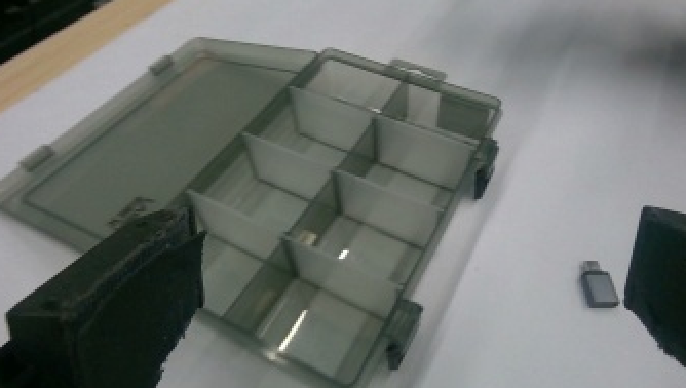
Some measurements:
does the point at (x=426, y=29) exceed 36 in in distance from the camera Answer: no
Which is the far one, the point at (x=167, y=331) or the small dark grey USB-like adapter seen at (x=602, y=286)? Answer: the small dark grey USB-like adapter seen at (x=602, y=286)
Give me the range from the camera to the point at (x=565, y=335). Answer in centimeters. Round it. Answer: 22 cm
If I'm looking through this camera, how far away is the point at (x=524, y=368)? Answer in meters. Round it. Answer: 0.21 m
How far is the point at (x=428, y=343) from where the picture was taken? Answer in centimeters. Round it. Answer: 22 cm
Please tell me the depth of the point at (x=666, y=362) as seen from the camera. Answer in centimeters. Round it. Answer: 20 cm
